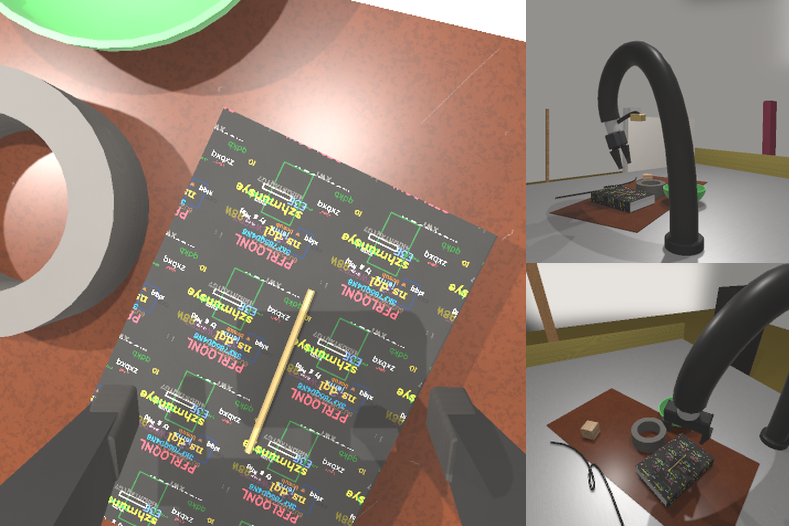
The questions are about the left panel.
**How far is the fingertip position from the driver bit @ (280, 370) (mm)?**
about 97 millimeters

